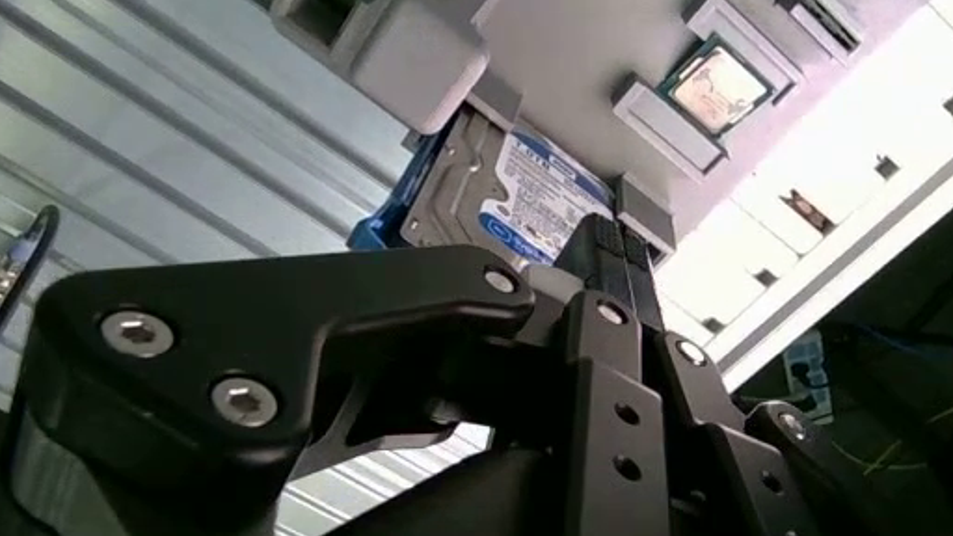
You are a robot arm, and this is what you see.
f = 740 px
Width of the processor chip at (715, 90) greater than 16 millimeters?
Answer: Yes
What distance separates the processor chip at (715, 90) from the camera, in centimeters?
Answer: About 32.5 centimeters.
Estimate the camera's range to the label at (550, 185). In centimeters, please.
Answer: The depth is 30.8 centimeters.
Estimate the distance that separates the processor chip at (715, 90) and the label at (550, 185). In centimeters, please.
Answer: Estimated: 8.7 centimeters.
